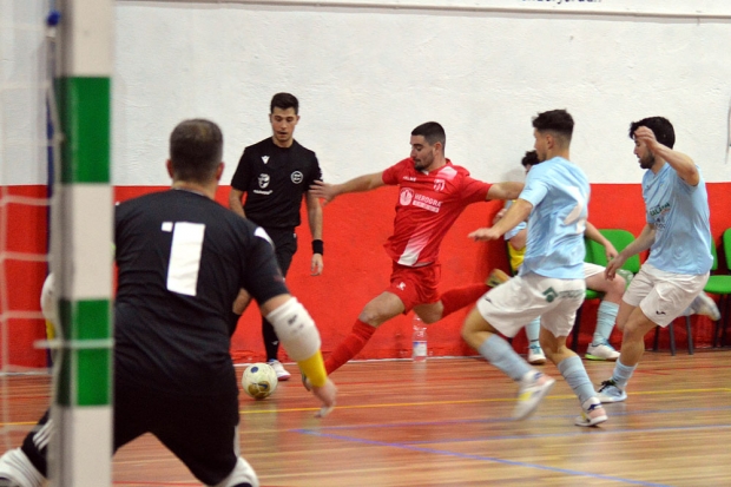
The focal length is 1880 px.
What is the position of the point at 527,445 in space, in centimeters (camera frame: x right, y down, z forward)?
(90, 111, 1039)

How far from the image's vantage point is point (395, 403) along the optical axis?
13.0 m

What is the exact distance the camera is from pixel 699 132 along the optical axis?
19024 millimetres

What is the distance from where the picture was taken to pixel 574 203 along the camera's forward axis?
1116cm

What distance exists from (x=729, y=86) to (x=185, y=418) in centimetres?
1400

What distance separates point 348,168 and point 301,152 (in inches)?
100

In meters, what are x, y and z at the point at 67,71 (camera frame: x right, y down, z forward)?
(-0.70, -0.40, 4.42)

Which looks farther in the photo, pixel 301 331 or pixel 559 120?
pixel 559 120

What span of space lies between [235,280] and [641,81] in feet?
42.9

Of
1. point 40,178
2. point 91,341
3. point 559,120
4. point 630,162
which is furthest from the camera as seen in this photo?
point 630,162

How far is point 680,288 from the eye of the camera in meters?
12.8

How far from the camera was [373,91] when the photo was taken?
56.4 ft

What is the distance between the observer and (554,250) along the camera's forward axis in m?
11.1

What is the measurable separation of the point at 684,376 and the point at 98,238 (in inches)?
463

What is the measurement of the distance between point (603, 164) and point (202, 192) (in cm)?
1269

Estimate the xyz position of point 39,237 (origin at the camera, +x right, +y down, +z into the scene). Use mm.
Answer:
(-2698, -49, 15544)

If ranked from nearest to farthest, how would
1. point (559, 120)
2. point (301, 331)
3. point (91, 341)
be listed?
point (91, 341) → point (301, 331) → point (559, 120)

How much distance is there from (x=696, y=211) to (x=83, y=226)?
355 inches

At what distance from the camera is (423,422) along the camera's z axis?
1170 centimetres

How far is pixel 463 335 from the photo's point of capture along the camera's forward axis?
11.3 metres

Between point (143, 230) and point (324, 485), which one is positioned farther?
point (324, 485)

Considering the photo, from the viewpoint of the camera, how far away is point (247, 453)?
32.3ft

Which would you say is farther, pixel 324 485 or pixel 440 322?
pixel 440 322
